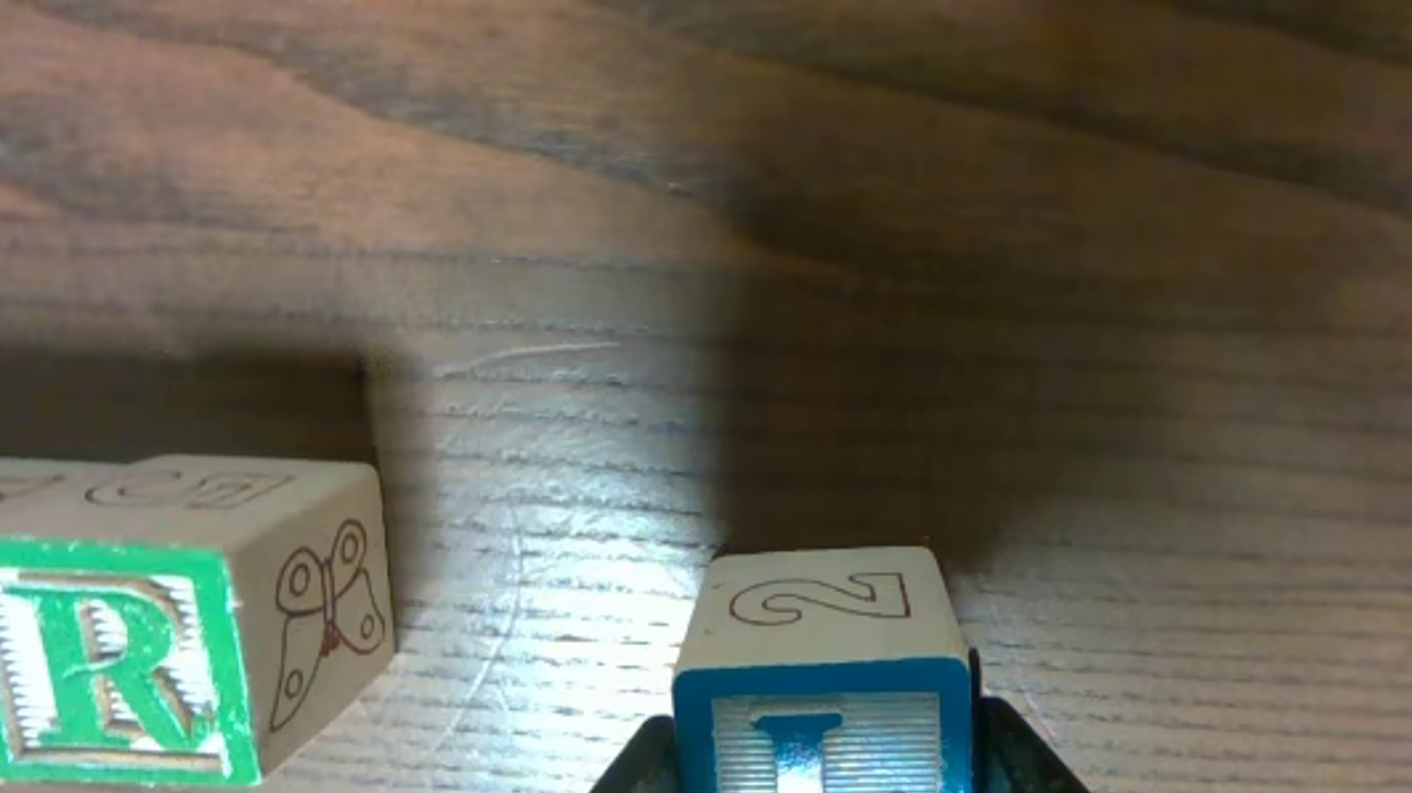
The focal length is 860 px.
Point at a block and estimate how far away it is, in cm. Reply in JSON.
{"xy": [821, 690], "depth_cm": 8.6}
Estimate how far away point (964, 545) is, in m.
0.113
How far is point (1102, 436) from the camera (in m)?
0.109
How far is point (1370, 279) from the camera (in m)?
0.103
